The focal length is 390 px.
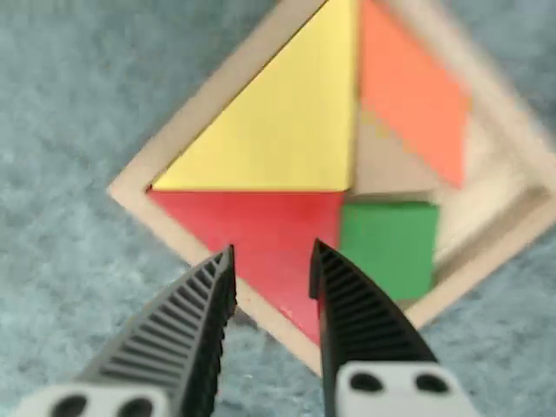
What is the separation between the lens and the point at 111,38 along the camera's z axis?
5.29 inches

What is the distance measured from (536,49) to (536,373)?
0.436 ft

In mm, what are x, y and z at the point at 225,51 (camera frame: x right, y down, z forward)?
(-18, -54, 135)

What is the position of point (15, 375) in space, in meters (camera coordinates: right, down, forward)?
(-0.115, 0.073, 0.172)

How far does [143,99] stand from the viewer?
0.14 meters

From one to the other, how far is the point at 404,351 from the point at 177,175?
0.302 ft

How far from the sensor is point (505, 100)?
0.13m

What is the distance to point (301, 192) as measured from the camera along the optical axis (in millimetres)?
139

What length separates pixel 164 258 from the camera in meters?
0.16

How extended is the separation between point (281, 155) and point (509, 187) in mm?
85

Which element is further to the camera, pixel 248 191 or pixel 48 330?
pixel 48 330

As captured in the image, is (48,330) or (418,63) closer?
(418,63)

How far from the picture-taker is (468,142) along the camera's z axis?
0.14 m

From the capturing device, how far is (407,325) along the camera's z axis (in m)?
0.09

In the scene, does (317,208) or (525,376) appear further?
(525,376)

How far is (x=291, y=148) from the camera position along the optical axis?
5.30 inches

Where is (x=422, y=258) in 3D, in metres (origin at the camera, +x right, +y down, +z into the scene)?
(0.054, 0.018, 0.147)

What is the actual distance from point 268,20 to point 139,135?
6.0cm

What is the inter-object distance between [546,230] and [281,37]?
123 millimetres

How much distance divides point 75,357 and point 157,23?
139 mm

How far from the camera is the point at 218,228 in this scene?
143 millimetres
